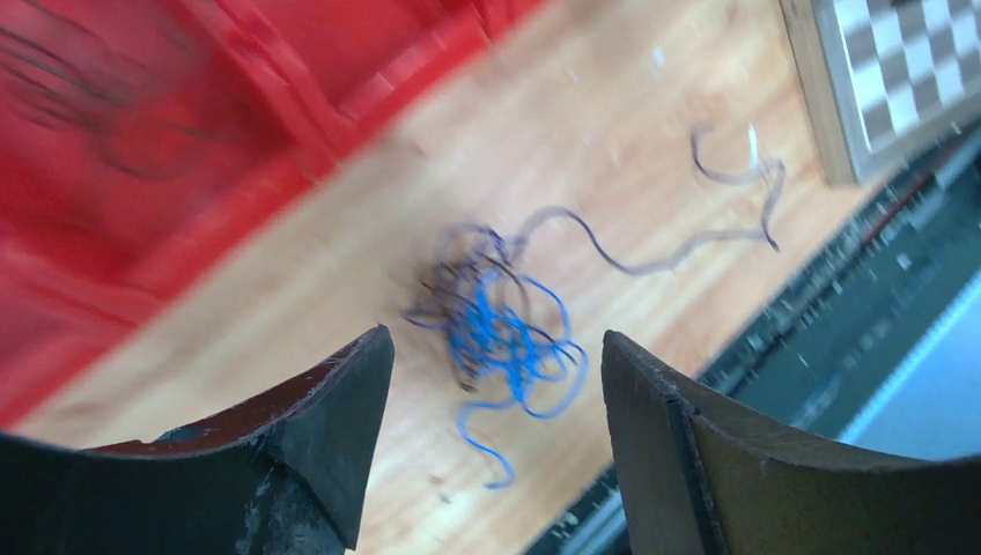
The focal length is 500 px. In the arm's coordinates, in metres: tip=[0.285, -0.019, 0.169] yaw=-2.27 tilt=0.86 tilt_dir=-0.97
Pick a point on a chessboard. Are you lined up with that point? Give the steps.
Chessboard: pixel (887, 52)
Where the gripper would land if it went straight down: (413, 291)
Error right in the picture ≈ 0.370 m
Error up in the picture ≈ 0.186 m
Picture right, in the arm's axes = (cos(yaw), sin(yaw)) = (cos(-2.27), sin(-2.27)) = (-0.644, -0.765)
Picture up, in the arm's axes = (-sin(yaw), cos(yaw)) = (0.765, -0.644)
Move = error right * picture right + error up * picture up = 0.370 * (-0.644, -0.765) + 0.186 * (0.765, -0.644) = (-0.096, -0.403) m
Goal = tip + move = (0.285, -0.019) + (-0.096, -0.403) = (0.189, -0.422) m
Length of the move = sqrt((-0.096)^2 + (-0.403)^2) = 0.414 m
Lined up (within 0.02 m)? 0.414 >= 0.02, so no
